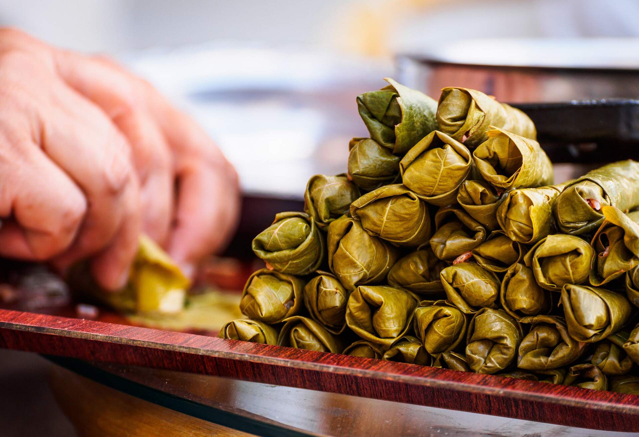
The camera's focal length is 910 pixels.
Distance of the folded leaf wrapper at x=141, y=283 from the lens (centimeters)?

45.2 cm

